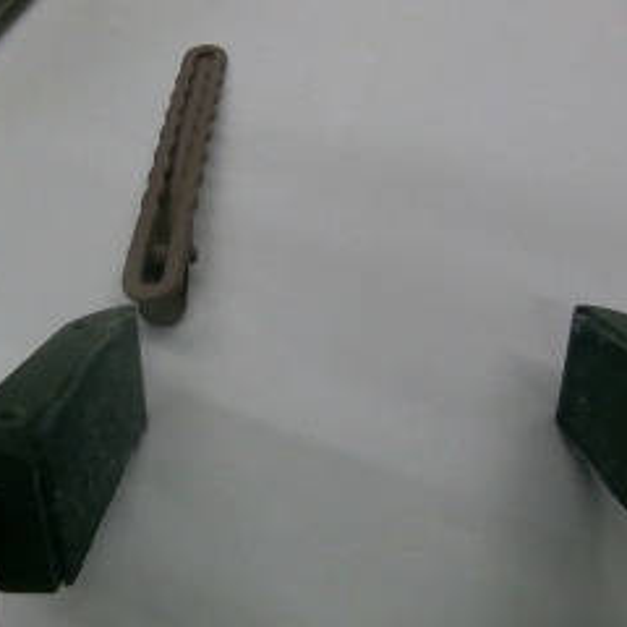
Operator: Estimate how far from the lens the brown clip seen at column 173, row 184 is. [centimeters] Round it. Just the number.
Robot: 12
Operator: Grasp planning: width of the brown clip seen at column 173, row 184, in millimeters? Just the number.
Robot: 11
